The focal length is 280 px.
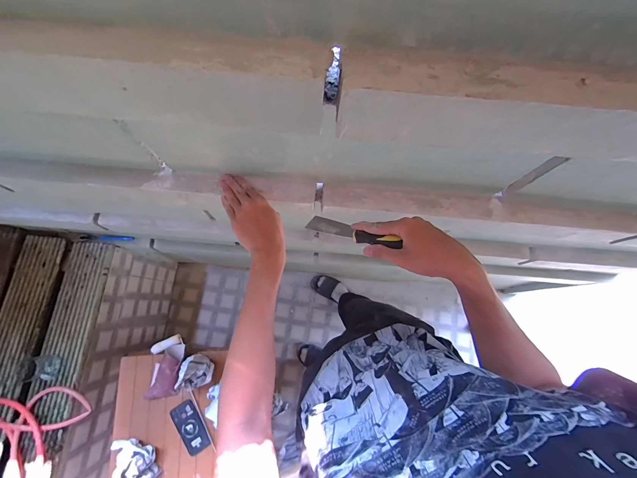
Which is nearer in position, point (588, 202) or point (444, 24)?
point (444, 24)

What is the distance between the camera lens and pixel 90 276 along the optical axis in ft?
3.36

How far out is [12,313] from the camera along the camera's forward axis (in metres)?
0.99

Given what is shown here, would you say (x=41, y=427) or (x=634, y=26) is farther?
(x=41, y=427)

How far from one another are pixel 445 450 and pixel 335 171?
1.285 ft

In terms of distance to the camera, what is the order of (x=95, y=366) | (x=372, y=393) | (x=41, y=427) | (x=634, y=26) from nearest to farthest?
(x=634, y=26) < (x=372, y=393) < (x=41, y=427) < (x=95, y=366)

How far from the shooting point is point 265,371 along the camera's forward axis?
0.39 meters

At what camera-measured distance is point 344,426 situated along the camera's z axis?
13.95 inches

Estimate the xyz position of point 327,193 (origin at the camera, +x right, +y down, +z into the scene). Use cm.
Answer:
(1.8, -8.6, 52.9)

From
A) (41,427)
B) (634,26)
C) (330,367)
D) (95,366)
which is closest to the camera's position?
(634,26)

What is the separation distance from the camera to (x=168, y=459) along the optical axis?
37.84 inches

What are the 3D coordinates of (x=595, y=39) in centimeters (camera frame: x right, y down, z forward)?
(23.5, -16.9, 23.8)

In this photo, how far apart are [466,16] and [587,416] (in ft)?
1.08

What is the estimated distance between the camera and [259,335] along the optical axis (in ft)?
1.34

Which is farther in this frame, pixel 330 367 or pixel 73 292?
pixel 73 292

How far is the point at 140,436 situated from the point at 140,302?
0.53 meters

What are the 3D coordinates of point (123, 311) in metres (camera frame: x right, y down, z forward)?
(-0.802, 0.295, 1.151)

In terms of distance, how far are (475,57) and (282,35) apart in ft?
0.57

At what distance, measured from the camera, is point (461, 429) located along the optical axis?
248 mm

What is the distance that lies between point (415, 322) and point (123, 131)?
2.032 ft

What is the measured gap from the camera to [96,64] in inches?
9.67

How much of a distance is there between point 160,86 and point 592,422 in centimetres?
45.8

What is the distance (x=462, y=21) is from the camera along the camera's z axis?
0.23m
